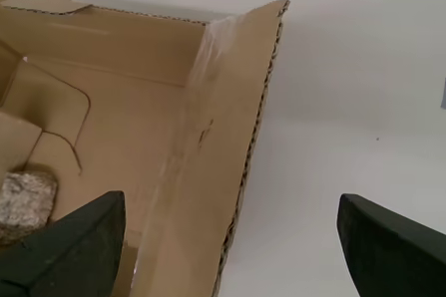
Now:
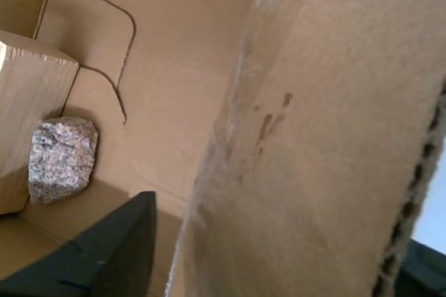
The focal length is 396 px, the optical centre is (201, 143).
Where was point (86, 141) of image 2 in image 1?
[48, 188]
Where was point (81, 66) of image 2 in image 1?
[43, 131]
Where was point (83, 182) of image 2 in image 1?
[42, 223]
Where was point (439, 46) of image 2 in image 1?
[258, 93]
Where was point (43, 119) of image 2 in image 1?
[10, 171]
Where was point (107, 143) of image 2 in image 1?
[63, 191]
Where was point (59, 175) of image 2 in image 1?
[22, 217]
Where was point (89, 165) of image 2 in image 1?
[48, 209]
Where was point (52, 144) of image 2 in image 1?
[19, 190]
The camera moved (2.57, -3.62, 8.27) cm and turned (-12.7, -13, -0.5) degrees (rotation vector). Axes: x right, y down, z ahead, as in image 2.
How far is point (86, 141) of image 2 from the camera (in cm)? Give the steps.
Same point in image 1: (48, 188)
Lens distortion: small
Without the rotation = (48, 188) rotated by (12.7, 13, 0.5) degrees = (145, 99)
Shift in x = 145 − 86 = 59 px
Pixels from centre = 145 − 201 = -56 px
Depth = (focal length × move right − pixels from centre × move ahead) / shift = (396 × 2.57 − (-56) × 8.27) / 59 = (1017.72 − (-463.12)) / 59 = 1480.84 / 59 = 25.1 cm
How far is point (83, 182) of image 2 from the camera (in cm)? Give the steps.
Same point in image 1: (42, 223)
Lens distortion: small
Without the rotation = (42, 223) rotated by (12.7, 13, 0.5) degrees = (141, 131)
Shift in x = 141 − 83 = 58 px
Pixels from centre = 141 − 201 = -60 px
Depth = (focal length × move right − pixels from centre × move ahead) / shift = (396 × 2.57 − (-60) × 8.27) / 58 = (1017.72 − (-496.2)) / 58 = 1513.92 / 58 = 26.1 cm
